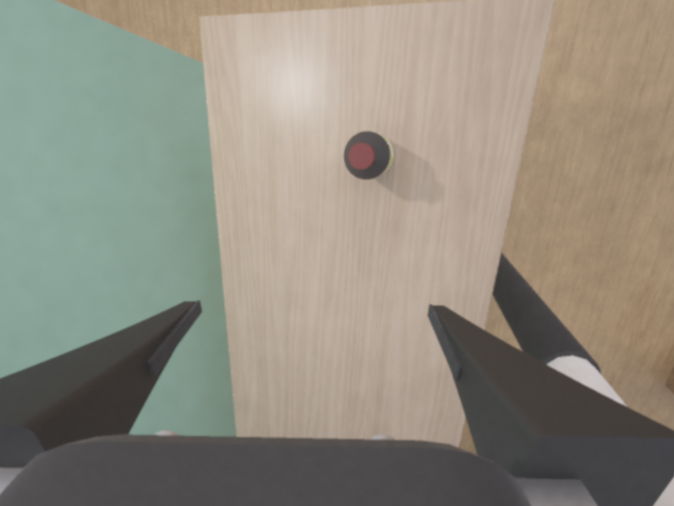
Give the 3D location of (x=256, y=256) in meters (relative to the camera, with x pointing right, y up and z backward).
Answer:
(-0.158, -0.007, -0.589)

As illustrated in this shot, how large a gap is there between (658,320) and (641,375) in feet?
0.765

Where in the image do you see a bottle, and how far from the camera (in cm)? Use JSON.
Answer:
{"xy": [368, 155], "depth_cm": 35.3}

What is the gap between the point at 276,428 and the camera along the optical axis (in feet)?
2.365

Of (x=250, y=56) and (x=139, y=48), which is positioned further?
(x=139, y=48)

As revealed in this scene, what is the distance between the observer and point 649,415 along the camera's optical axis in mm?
1163

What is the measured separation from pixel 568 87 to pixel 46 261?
136.5 centimetres

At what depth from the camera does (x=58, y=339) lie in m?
0.535

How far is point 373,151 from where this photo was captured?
0.357 meters

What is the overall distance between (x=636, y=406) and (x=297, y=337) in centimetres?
141.4

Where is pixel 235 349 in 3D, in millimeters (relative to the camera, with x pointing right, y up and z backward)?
(-227, -216, -677)

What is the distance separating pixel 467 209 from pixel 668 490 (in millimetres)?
357

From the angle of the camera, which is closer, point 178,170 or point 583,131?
point 178,170

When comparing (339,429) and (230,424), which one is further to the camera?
(230,424)

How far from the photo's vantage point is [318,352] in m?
0.623

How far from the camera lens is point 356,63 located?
443mm

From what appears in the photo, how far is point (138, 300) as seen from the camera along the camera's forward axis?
2.256ft

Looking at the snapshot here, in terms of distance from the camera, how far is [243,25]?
18.32 inches
